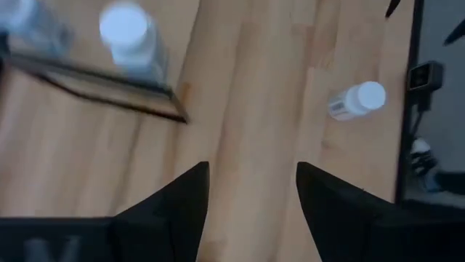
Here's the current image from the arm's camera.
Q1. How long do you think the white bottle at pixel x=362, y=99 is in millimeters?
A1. 96 millimetres.

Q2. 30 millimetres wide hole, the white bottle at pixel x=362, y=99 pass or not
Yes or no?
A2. No.

